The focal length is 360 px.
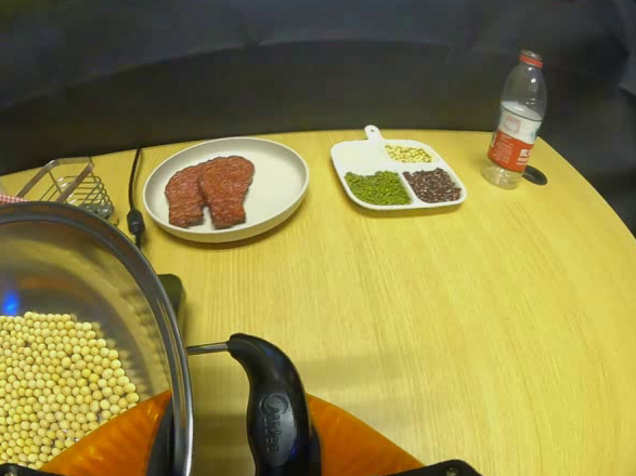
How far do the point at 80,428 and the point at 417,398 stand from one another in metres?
0.239

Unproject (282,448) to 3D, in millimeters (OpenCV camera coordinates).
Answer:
(-6, 73, 90)

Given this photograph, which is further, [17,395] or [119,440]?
[17,395]

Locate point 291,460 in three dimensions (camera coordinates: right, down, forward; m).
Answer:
(-0.003, 0.077, 0.087)

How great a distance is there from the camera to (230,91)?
475 millimetres

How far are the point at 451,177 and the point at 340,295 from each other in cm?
25.2

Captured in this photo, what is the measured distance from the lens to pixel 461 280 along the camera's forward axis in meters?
0.335

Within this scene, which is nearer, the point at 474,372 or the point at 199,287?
the point at 474,372

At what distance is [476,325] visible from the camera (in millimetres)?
296

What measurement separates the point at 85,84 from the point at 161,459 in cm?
57.9

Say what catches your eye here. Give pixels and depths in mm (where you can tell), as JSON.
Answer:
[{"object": "clear plastic bottle", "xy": [515, 132]}, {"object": "yellow wooden counter", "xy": [450, 312], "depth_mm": 307}]

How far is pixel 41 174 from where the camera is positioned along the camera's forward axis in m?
0.314

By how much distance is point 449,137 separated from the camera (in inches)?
21.93

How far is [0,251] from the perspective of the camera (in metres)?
0.156

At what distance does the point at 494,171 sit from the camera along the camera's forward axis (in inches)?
17.60

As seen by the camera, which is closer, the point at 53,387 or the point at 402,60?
the point at 53,387

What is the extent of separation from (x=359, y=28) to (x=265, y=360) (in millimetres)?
503

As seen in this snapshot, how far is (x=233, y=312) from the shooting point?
306 millimetres
